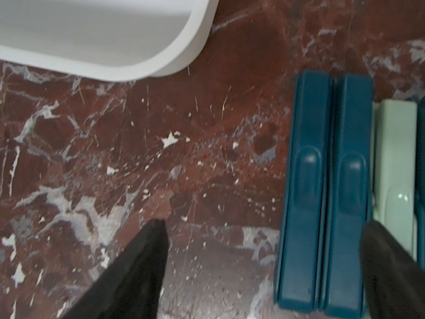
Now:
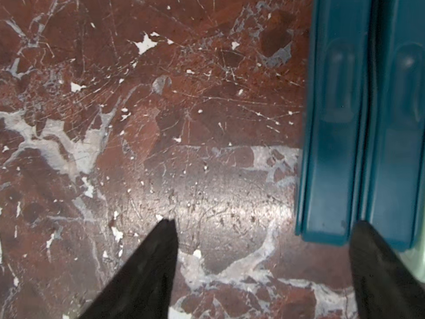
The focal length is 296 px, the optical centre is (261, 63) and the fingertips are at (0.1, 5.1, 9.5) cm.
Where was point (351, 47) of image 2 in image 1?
[314, 152]
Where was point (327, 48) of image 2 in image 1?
[298, 152]
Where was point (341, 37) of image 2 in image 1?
[308, 145]
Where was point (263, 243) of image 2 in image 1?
[247, 316]
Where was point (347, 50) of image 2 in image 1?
[312, 155]
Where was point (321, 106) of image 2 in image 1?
[294, 195]
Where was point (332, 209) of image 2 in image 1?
[301, 279]
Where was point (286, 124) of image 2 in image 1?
[270, 209]
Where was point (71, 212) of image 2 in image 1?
[86, 281]
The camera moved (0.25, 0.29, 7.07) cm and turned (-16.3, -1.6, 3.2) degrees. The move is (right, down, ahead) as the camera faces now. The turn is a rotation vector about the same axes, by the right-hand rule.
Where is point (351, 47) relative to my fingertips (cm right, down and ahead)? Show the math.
Same point in image 1: (314, 152)
Lens distortion: small
Corrected for the turn = (314, 152) rotated by (16.3, 1.6, -3.2) degrees = (323, 62)
Parallax in x = 323 - 351 = -28 px
Pixels from centre = 323 - 261 = 62 px
Depth = (focal length × move right - pixels from centre × move ahead) / parallax = (296 × 0.25 - 62 × 7.07) / (-28) = (74 - 438.34) / (-28) = -364.34 / (-28) = 13.0 cm
Right of the camera = (x - centre x) × depth / focal length = (351 - 261) × 13.0 / 296 = 4.0 cm
Down from the camera = (y - centre y) × depth / focal length = (47 - 63) × 13.0 / 296 = -0.7 cm
Offset = (right, down, depth) - fingertips = (4.0, -0.7, 13.0) - (0.1, 5.1, 9.5) = (3.9, -5.8, 3.5) cm
Would the fingertips close on that exact spot? no
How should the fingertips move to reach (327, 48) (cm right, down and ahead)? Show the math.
Same point in image 1: (298, 152)
Lens distortion: small
Corrected for the turn = (298, 152) rotated by (16.3, 1.6, -3.2) degrees = (307, 63)
Parallax in x = 307 - 327 = -20 px
Pixels from centre = 307 - 261 = 46 px
Depth = (focal length × move right - pixels from centre × move ahead) / parallax = (296 × 0.25 - 46 × 7.07) / (-20) = (74 - 325.22) / (-20) = -251.22 / (-20) = 12.6 cm
Right of the camera = (x - centre x) × depth / focal length = (327 - 261) × 12.6 / 296 = 2.8 cm
Down from the camera = (y - centre y) × depth / focal length = (48 - 63) × 12.6 / 296 = -0.6 cm
Offset = (right, down, depth) - fingertips = (2.8, -0.6, 12.6) - (0.1, 5.1, 9.5) = (2.7, -5.7, 3.1) cm
Would the fingertips close on that exact spot? no
